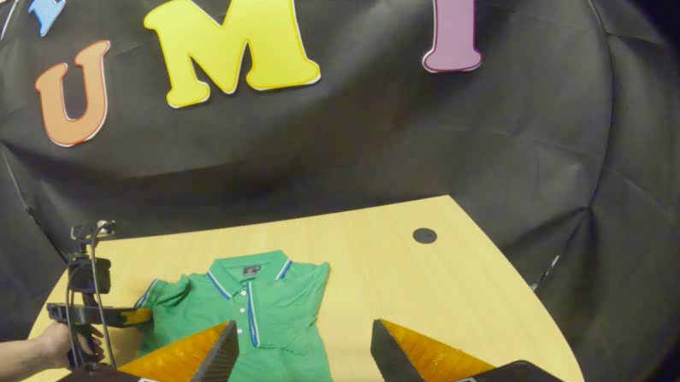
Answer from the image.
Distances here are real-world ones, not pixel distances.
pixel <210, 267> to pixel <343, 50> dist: 56.0 cm
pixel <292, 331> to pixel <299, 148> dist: 42.0 cm
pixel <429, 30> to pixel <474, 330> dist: 63.8 cm
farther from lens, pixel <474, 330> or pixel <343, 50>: Pixel <343, 50>
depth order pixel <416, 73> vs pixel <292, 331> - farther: Pixel <416, 73>
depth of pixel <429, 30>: 45.6 cm
